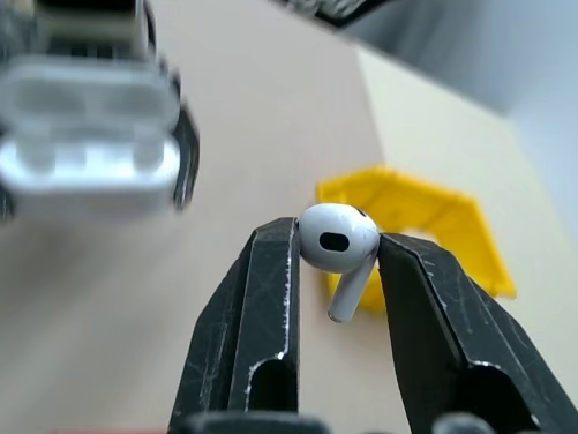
Checking point column 492, row 249 against point column 410, row 418, the farther from the camera turns out to be point column 492, row 249.
Checking point column 233, row 315 against point column 383, row 264, the farther from the camera turns out to be point column 383, row 264.
Checking point column 91, row 36 against point column 94, row 110, the farther from the camera turns out to be point column 91, row 36.
